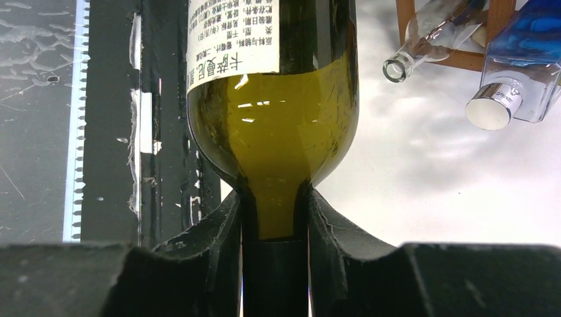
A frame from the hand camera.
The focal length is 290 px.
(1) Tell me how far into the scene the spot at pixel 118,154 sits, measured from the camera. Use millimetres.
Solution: 294 mm.
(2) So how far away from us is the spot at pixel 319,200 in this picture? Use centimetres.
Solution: 11.9 cm.
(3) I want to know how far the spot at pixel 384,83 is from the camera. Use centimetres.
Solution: 39.0 cm.
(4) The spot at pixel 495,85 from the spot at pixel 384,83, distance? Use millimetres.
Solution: 168 mm.
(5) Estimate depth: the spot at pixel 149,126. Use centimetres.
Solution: 30.8 cm.
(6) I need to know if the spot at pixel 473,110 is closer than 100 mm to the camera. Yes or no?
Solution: No.
